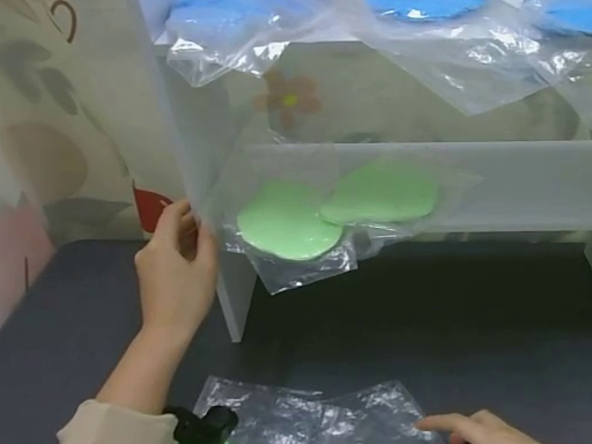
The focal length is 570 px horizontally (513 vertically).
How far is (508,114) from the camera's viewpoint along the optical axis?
24.21 inches

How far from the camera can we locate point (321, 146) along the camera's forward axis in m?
0.574

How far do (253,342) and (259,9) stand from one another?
0.379 m

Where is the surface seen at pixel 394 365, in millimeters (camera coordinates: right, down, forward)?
(100, 161, 570)

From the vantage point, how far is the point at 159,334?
0.431 metres

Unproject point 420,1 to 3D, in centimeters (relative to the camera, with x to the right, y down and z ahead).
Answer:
(8.8, -17.3, 39.9)

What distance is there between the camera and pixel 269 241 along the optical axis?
469 millimetres

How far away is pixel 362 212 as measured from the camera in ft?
1.563

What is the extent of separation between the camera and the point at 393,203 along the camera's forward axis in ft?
1.580

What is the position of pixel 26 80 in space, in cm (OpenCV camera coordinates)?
(-30.7, -18.2, 71.6)

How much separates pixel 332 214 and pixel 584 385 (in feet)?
1.011

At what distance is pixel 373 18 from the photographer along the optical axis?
0.379 metres

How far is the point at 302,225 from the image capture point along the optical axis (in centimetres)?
47.5

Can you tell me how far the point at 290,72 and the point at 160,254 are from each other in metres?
0.277

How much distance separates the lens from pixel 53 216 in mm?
814

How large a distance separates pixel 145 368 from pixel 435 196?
272mm
